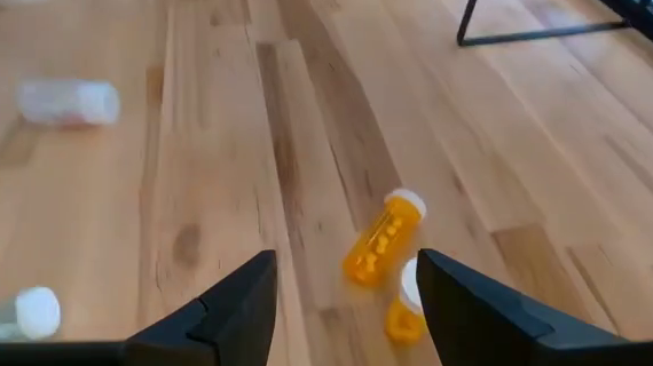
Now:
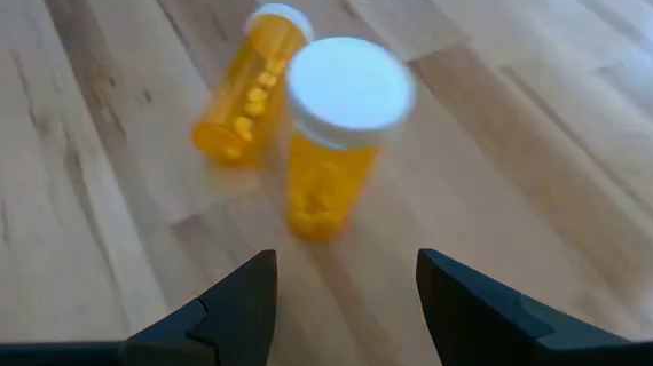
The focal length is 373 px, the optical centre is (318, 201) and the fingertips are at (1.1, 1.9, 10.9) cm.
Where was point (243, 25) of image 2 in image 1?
[383, 198]
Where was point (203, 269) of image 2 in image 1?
[332, 340]
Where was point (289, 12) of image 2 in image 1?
[413, 197]
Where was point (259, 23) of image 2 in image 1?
[392, 200]
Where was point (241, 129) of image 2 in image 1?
[369, 262]
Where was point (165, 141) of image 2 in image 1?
[325, 258]
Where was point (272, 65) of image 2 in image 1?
[396, 222]
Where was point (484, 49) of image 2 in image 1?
[555, 230]
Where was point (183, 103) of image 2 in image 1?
[339, 235]
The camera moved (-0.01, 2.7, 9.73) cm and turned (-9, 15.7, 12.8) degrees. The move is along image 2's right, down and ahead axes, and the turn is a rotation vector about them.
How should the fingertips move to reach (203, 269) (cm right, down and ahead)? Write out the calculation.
Match in image 1: (332, 340)
Lens distortion: small
Corrected for the turn = (332, 340) rotated by (9, -15.7, -12.8) degrees = (254, 283)
Parallax in x = 254 - 203 = 51 px
Pixels from centre = 254 - 318 = -64 px
Depth = (focal length * move right - pixels from centre * move ahead) / parallax = (373 * (-0.01) - (-64) * 9.73) / 51 = (-3.73 - (-622.72)) / 51 = 618.99 / 51 = 12.1 cm
Right of the camera = (x - centre x) * depth / focal length = (203 - 318) * 12.1 / 373 = -3.7 cm
Down from the camera = (y - centre y) * depth / focal length = (269 - 201) * 12.1 / 373 = 2.2 cm
From the fingertips = (right, down, depth) - fingertips = (-3.7, 2.2, 12.1) - (1.1, 1.9, 10.9) = (-4.8, 0.3, 1.2) cm
Between the fingers? maybe
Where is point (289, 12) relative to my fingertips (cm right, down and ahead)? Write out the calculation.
Match in image 1: (413, 197)
Lens distortion: small
Corrected for the turn = (413, 197) rotated by (9, -15.7, -12.8) degrees = (300, 129)
Parallax in y = 129 - 12 = 117 px
Pixels from centre = 129 - 201 = -72 px
Depth = (focal length * move down - pixels from centre * move ahead) / parallax = (373 * 2.7 - (-72) * 9.73) / 117 = (1007.1 - (-700.56)) / 117 = 1707.66 / 117 = 14.6 cm
Right of the camera = (x - centre x) * depth / focal length = (289 - 318) * 14.6 / 373 = -1.1 cm
Down from the camera = (y - centre y) * depth / focal length = (12 - 201) * 14.6 / 373 = -7.4 cm
From the fingertips = (right, down, depth) - fingertips = (-1.1, -7.4, 14.6) - (1.1, 1.9, 10.9) = (-2.2, -9.3, 3.7) cm
Between the fingers? no
